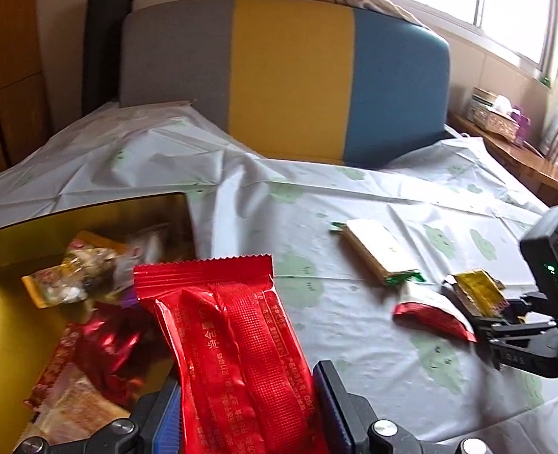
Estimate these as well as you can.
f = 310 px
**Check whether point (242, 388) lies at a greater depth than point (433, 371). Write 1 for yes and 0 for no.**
0

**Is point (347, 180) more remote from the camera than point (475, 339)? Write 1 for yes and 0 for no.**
1

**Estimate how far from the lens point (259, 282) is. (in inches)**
5.2 inches

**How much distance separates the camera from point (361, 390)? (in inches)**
7.8 inches

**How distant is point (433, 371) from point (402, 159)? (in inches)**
33.9 inches

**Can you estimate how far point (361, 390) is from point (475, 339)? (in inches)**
5.4 inches

